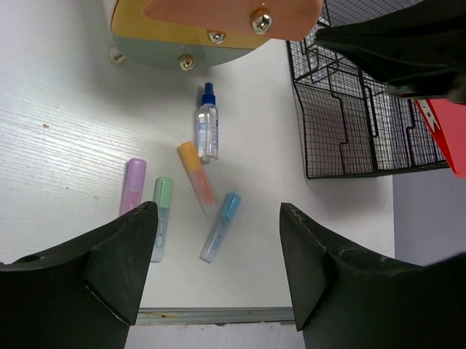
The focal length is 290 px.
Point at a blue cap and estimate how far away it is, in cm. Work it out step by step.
Position in the image: (231, 201)
Edge pixels: (226, 217), (235, 192)
Size in the image = √((235 - 226)² + (217 - 192)²) = 27 px
Real size ≈ 4.4 cm
Depth = focal length × real size / size in the image = 290 × 4.4 / 27 = 47.3 cm
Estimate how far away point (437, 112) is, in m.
0.400
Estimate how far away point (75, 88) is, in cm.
37.0
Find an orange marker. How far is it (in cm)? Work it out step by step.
Position in the image: (186, 150)
Edge pixels: (184, 143), (213, 214)
Size in the image = √((213 - 184)² + (214 - 143)²) = 77 px
Real size ≈ 12.1 cm
Depth = focal length × real size / size in the image = 290 × 12.1 / 77 = 45.6 cm
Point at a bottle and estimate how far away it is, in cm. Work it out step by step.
Position in the image: (207, 113)
Edge pixels: (207, 83), (207, 162)
Size in the image = 162 - 83 = 79 px
Real size ≈ 13.2 cm
Depth = focal length × real size / size in the image = 290 × 13.2 / 79 = 48.5 cm
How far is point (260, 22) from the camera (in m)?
0.276
